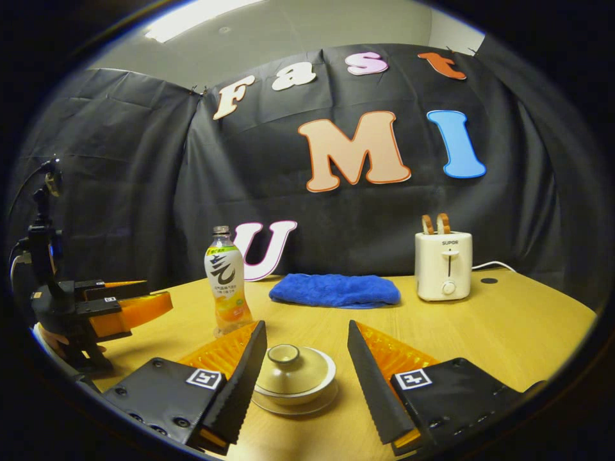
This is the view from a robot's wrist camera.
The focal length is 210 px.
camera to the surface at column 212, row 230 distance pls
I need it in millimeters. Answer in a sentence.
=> The surface at column 212, row 230 appears at a camera distance of 969 mm.
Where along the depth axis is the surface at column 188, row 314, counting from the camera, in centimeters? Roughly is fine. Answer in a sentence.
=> The distance from the camera to the surface at column 188, row 314 is 41 cm.
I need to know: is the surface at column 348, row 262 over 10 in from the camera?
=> Yes
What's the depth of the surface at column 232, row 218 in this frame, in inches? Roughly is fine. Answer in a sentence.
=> The surface at column 232, row 218 has a depth from the camera of 36 in.
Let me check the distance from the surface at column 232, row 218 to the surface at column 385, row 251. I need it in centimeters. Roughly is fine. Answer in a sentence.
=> A string stretched from the surface at column 232, row 218 to the surface at column 385, row 251 would measure 68 cm.
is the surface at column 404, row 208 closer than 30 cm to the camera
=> No
